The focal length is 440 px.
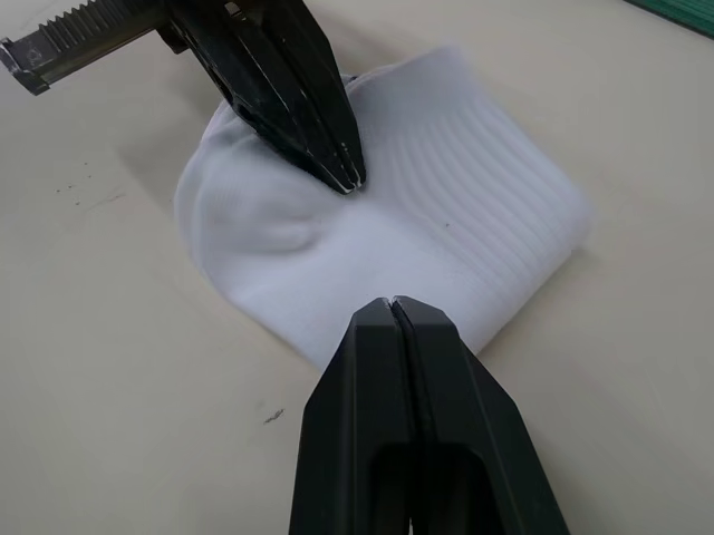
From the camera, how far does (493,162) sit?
5.59 inches

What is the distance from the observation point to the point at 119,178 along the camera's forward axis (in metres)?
0.169

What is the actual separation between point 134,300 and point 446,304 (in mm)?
98

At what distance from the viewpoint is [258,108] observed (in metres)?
0.129

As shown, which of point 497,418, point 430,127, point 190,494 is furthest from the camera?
point 430,127

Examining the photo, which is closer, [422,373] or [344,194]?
[422,373]

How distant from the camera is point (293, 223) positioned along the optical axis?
0.130 m

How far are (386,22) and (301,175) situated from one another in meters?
0.122

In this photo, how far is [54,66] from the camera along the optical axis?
0.127m

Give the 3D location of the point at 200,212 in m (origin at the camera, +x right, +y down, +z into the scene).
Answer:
(-0.047, -0.016, 0.131)

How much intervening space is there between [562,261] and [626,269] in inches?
0.86

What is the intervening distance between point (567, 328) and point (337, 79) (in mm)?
101

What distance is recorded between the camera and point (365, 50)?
0.198 m

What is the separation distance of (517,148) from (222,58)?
3.81 inches

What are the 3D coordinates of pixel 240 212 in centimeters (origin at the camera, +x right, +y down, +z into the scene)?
(-3.4, -1.5, 12.8)

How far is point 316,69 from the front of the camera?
132 mm

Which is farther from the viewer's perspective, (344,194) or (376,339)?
(344,194)

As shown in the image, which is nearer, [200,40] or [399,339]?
[399,339]

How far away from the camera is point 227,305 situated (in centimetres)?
13.3

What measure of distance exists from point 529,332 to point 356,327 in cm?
7.0

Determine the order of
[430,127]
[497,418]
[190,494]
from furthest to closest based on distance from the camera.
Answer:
[430,127] → [190,494] → [497,418]

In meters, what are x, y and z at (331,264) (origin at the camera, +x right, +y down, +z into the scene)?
(-0.007, 0.000, 0.125)

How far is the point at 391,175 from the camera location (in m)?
0.140
